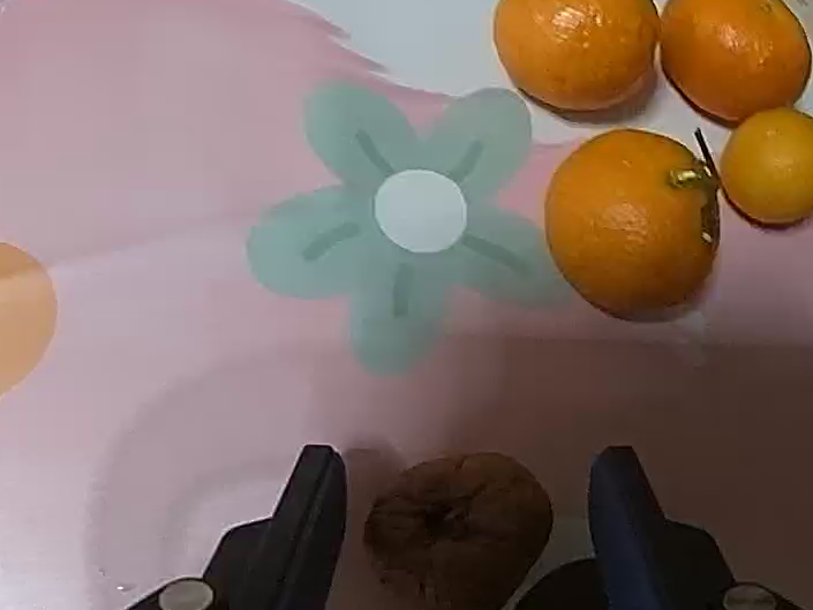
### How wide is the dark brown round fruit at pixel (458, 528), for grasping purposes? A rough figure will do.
3 centimetres

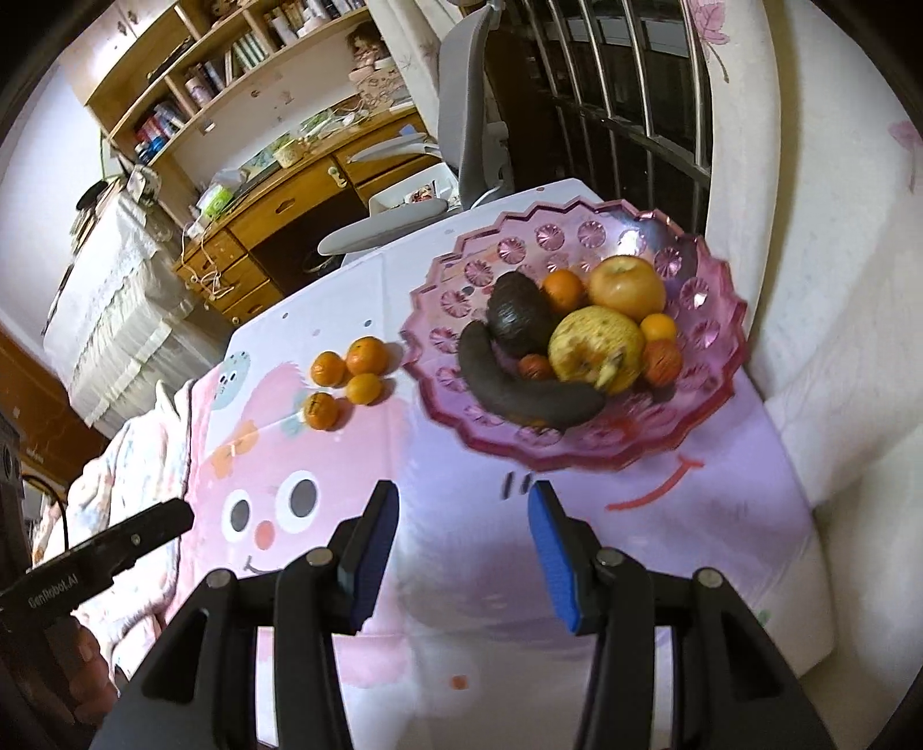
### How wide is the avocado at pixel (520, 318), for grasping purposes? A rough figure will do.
5 centimetres

